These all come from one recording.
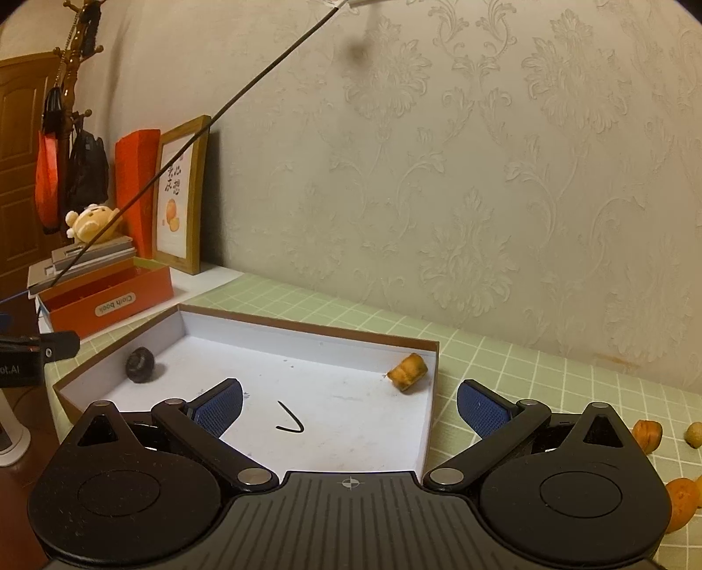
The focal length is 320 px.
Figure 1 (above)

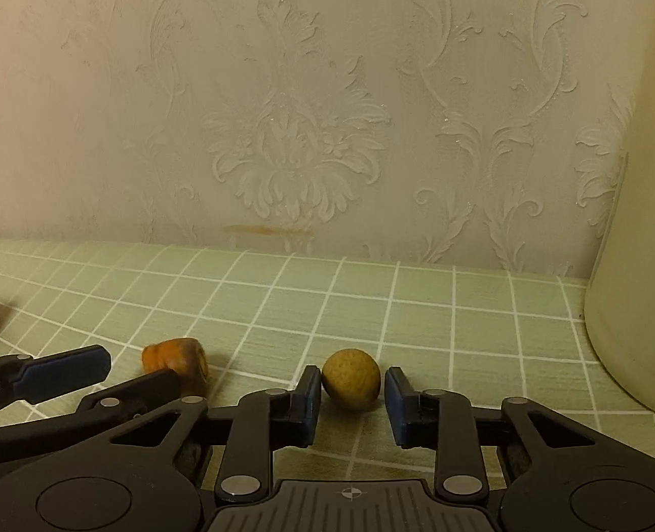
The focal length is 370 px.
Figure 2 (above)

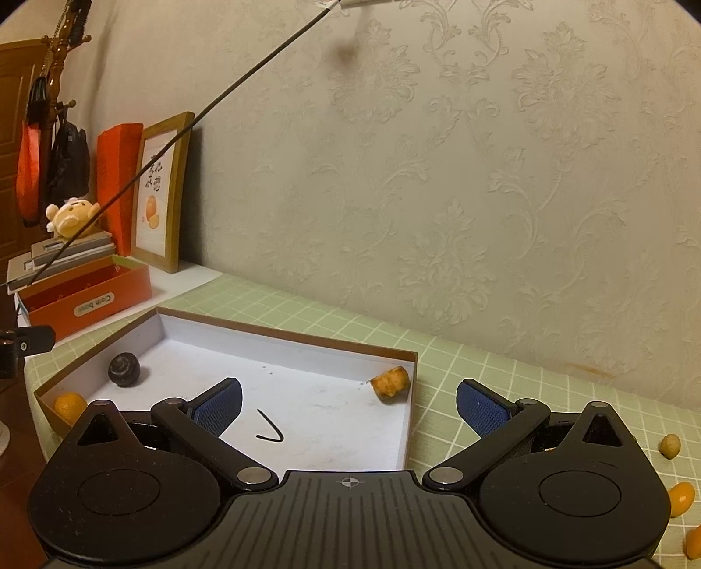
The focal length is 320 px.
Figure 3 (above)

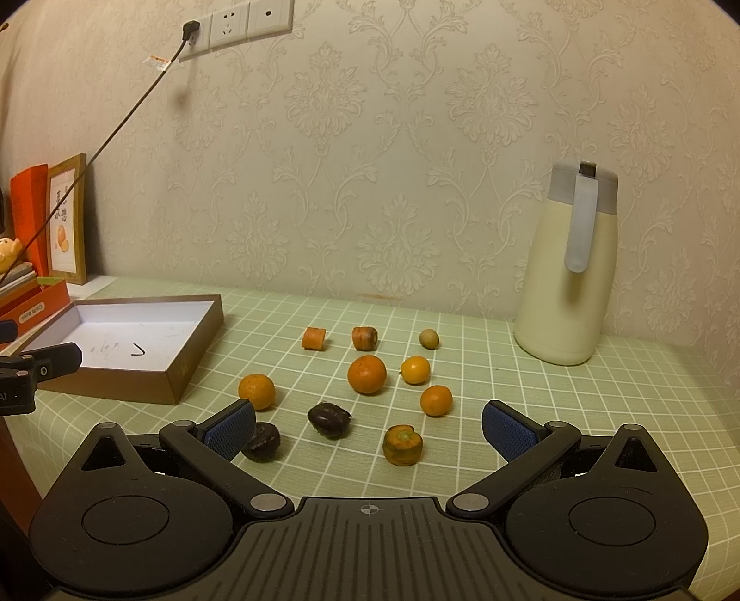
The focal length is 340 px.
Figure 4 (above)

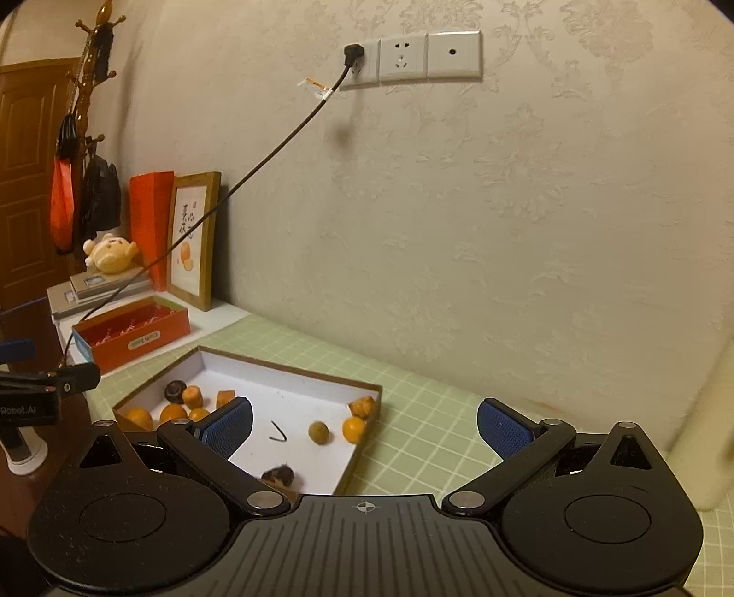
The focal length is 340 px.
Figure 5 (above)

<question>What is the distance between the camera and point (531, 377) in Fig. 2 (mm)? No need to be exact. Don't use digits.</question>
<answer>one hundred sixty-five millimetres</answer>
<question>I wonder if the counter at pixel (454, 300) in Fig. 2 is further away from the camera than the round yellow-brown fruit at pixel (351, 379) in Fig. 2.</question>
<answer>yes</answer>
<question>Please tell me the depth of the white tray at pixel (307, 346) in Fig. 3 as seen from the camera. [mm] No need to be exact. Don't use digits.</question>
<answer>three hundred forty-one millimetres</answer>
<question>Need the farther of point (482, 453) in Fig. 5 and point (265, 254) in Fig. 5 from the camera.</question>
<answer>point (265, 254) in Fig. 5</answer>
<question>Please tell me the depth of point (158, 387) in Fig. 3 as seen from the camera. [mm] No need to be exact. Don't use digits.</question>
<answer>three hundred one millimetres</answer>
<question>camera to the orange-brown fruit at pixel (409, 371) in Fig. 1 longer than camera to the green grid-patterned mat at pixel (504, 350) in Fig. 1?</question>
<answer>no</answer>
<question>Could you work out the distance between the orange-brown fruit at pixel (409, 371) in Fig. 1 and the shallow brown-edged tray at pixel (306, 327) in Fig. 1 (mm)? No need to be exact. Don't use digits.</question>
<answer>one hundred twenty-one millimetres</answer>
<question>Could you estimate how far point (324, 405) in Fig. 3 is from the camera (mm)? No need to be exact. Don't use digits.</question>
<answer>three hundred five millimetres</answer>
